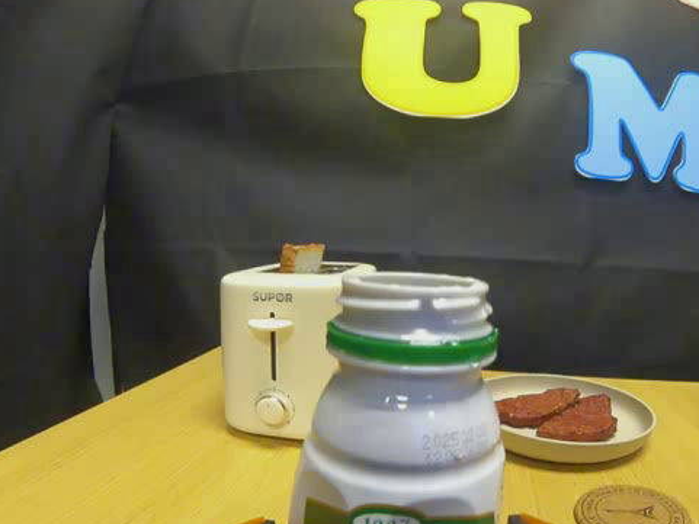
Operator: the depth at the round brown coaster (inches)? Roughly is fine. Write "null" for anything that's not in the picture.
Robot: 9 inches.
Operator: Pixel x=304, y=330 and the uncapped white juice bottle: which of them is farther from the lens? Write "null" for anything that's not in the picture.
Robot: Pixel x=304, y=330.
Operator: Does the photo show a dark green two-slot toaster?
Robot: Nope.
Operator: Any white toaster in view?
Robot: Yep.
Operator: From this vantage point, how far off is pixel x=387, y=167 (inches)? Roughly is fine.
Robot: 30 inches.
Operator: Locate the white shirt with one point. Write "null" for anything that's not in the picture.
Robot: null
